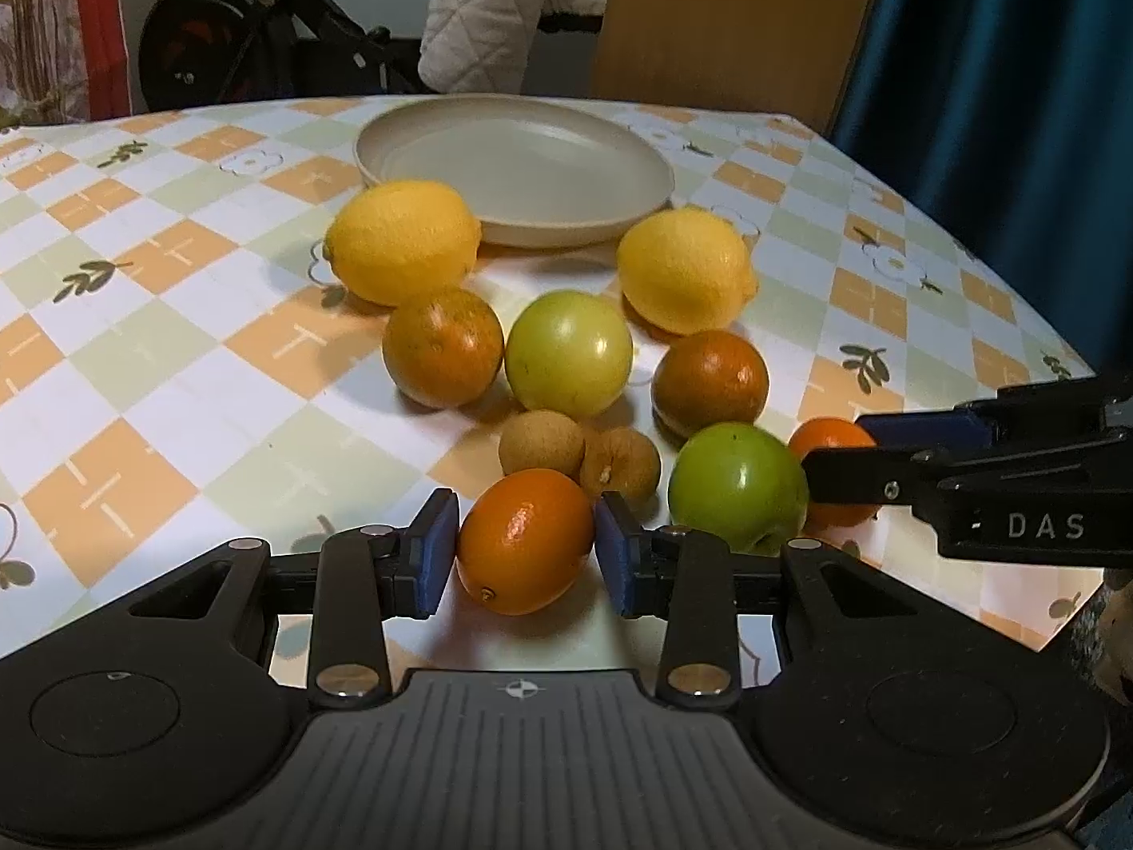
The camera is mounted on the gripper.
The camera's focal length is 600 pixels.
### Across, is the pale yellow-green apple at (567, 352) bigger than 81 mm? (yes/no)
no

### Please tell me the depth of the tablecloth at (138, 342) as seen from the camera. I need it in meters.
0.226 m

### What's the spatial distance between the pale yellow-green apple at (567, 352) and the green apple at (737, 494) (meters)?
0.074 m

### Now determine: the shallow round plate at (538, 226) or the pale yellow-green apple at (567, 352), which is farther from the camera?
the shallow round plate

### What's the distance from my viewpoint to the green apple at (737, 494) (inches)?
6.5 in

